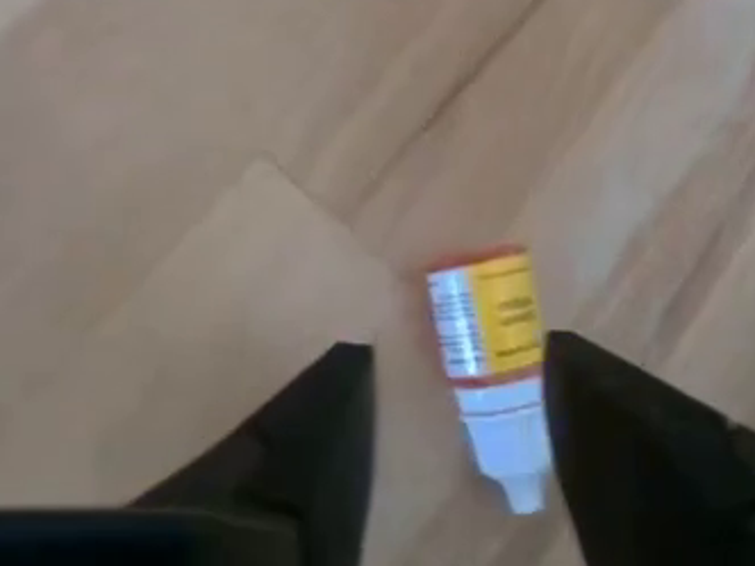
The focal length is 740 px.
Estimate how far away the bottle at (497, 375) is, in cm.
13.9
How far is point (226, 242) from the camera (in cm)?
13.6
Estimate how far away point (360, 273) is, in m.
0.14
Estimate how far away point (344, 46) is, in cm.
14.8
